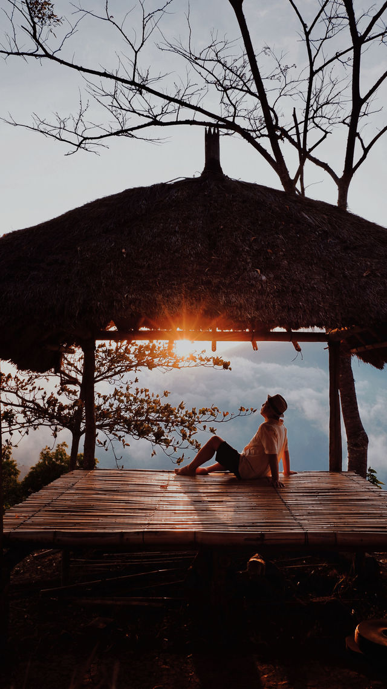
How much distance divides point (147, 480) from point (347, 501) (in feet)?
6.37

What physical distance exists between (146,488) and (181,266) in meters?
2.16

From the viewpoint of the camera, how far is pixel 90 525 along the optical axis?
3320 millimetres

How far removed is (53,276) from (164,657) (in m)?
3.42

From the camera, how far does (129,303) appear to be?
14.6ft

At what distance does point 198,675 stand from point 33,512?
5.23 feet

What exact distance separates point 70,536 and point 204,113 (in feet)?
23.7

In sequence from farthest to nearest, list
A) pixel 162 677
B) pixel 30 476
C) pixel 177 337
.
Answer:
1. pixel 30 476
2. pixel 177 337
3. pixel 162 677

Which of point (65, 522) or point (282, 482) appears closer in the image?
point (65, 522)

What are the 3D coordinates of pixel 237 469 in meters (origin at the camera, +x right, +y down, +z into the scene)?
(0.45, 1.27, 4.95)

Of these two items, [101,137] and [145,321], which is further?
[101,137]

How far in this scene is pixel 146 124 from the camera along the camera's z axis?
8.00 m

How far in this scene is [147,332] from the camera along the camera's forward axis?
19.0 ft

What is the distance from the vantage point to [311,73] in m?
8.51

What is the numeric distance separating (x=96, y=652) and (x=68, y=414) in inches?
191

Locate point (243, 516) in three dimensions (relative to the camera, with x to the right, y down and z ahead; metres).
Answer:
(0.37, 1.25, 3.57)

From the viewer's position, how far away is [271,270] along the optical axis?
493 cm

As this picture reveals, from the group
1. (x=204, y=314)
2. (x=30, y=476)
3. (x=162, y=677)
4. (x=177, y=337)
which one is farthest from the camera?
(x=30, y=476)

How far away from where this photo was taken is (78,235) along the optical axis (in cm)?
557

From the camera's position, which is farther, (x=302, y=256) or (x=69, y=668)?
(x=302, y=256)

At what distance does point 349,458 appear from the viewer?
25.1 feet

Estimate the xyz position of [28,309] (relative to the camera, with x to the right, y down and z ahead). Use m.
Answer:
(-1.54, -0.33, 4.54)

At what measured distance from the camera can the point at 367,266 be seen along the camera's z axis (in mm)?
5258
